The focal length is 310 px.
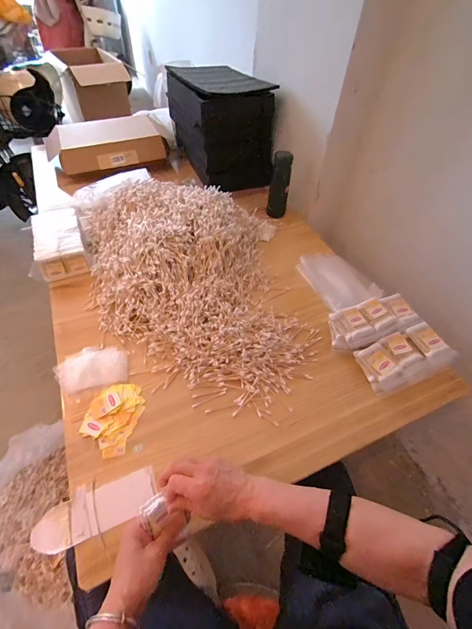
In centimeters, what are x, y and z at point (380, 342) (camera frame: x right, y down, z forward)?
(29.0, 5.6, 62.3)

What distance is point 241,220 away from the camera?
0.853m

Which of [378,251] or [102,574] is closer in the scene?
[102,574]

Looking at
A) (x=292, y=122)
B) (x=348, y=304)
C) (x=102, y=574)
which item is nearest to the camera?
(x=102, y=574)

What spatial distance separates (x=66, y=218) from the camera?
0.828m

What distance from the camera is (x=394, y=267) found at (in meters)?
0.936

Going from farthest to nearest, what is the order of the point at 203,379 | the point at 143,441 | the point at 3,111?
the point at 3,111
the point at 203,379
the point at 143,441

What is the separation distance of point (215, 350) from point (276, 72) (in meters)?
0.787

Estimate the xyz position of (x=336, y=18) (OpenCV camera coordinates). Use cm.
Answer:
(21.0, -62.3, 65.4)

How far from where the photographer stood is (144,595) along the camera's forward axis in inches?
13.97

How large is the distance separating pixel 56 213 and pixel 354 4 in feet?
2.689

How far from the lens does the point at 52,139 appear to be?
4.002ft

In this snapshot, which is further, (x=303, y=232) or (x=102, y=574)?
(x=303, y=232)

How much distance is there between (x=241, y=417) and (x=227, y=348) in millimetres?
138

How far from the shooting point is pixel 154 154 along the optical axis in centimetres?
108.7

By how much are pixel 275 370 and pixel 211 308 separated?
0.622 ft

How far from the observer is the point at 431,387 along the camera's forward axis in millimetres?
572

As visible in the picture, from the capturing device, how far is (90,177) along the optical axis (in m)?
1.126

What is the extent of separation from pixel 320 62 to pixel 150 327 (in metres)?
0.725

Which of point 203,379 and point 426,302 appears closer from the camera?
point 203,379

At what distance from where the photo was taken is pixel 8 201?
162.1cm

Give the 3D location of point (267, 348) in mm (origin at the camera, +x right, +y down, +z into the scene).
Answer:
(67, 70, 654)

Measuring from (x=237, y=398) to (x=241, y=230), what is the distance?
17.53 inches
